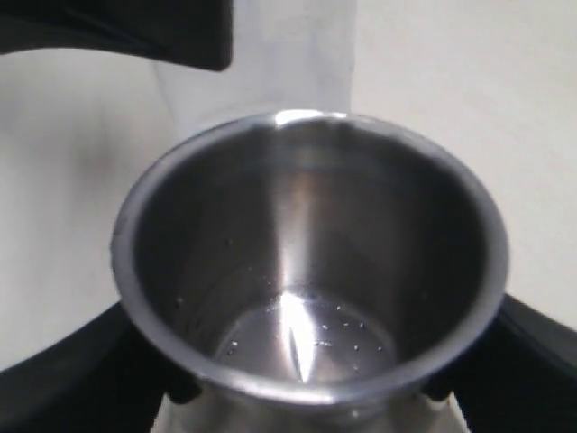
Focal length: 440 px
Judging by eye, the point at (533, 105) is twenty-six centimetres from the camera.
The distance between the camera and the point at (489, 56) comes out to thirty-one centimetres.
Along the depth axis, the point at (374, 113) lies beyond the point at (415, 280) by fifteen centimetres.
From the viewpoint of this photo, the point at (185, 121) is twenty-six centimetres away.
